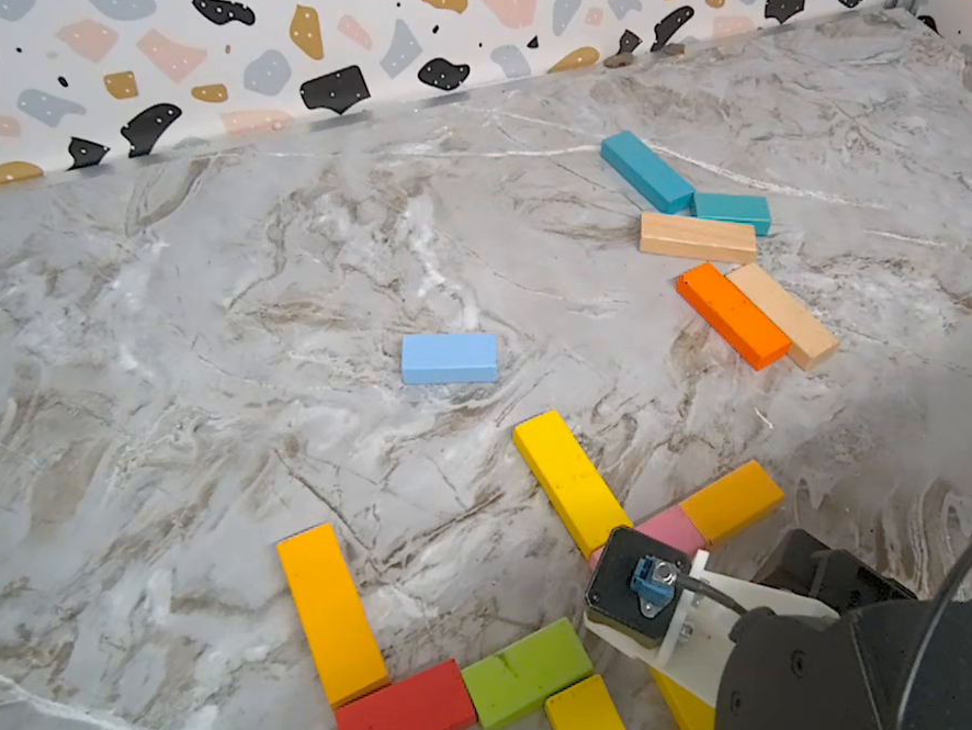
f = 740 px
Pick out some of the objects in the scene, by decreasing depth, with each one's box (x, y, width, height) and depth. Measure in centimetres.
blue block: [600, 131, 94, 83]; 57.8 cm
blue block: [693, 192, 78, 44]; 57.5 cm
beige wooden block: [640, 213, 117, 52]; 55.3 cm
beige wooden block: [727, 263, 111, 107]; 50.6 cm
orange block: [676, 263, 114, 107]; 50.4 cm
blue block: [402, 334, 96, 51]; 46.7 cm
yellow block: [681, 461, 103, 86]; 42.7 cm
yellow block: [513, 411, 118, 143]; 42.0 cm
yellow block: [276, 525, 113, 184]; 35.8 cm

